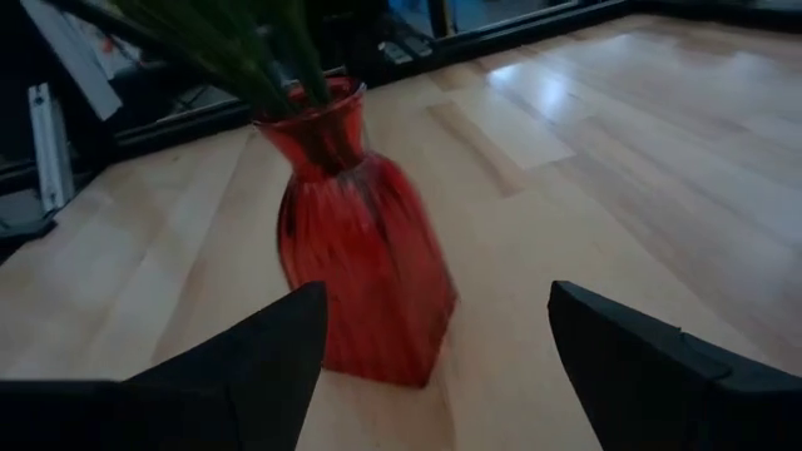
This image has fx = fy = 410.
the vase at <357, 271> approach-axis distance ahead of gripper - 3.0cm
